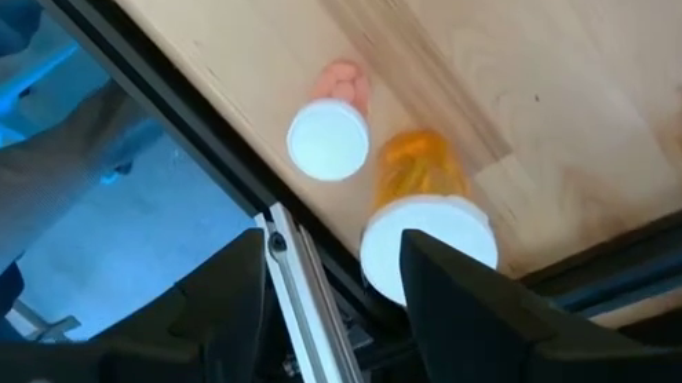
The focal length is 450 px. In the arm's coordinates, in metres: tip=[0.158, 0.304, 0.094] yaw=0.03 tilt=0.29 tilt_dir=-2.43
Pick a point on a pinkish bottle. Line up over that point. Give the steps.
Pinkish bottle: at (329, 135)
Where the gripper would land: (359, 161)
Gap right in the image ≈ -0.010 m
Gap up in the image ≈ 0.008 m
Image right, in the arm's axes = (cos(yaw), sin(yaw)) = (cos(0.03), sin(0.03)) = (1.000, 0.030)
Image up, in the arm's axes = (-sin(yaw), cos(yaw)) = (-0.030, 1.000)
Move = gap right × image right + gap up × image up = -0.010 × (1.000, 0.030) + 0.008 × (-0.030, 1.000) = (-0.010, 0.008) m
Target = tip + move = (0.158, 0.304) + (-0.010, 0.008) = (0.148, 0.312) m
Length of the move = √((-0.010)² + 0.008²) = 0.013 m
Lined up before moving (within 0.02 m)? 0.013 < 0.02, so yes
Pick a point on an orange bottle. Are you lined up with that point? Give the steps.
Orange bottle: at (415, 190)
Where the gripper would land: (359, 161)
Gap right in the image ≈ 0.020 m
Gap up in the image ≈ -0.013 m
Image right, in the arm's axes = (cos(yaw), sin(yaw)) = (cos(0.03), sin(0.03)) = (1.000, 0.030)
Image up, in the arm's axes = (-sin(yaw), cos(yaw)) = (-0.030, 1.000)
Move = gap right × image right + gap up × image up = 0.020 × (1.000, 0.030) + (-0.013) × (-0.030, 1.000) = (0.020, -0.012) m
Target = tip + move = (0.158, 0.304) + (0.020, -0.012) = (0.178, 0.292) m
Length of the move = √(0.020² + (-0.012)²) = 0.023 m
Lined up (within 0.02 m)? 0.023 ≥ 0.02, so no
